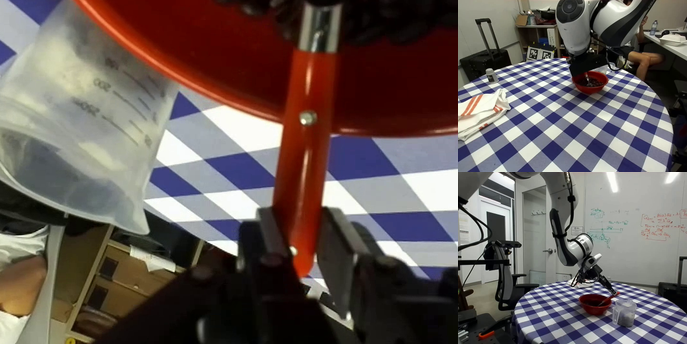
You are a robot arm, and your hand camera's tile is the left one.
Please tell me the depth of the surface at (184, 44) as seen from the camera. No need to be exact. 184 mm
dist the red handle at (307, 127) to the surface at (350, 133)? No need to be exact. 35 mm
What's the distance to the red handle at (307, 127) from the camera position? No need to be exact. 152 mm
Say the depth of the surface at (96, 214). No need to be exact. 235 mm
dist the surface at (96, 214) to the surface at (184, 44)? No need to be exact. 100 mm
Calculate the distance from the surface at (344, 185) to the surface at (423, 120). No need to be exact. 148 mm
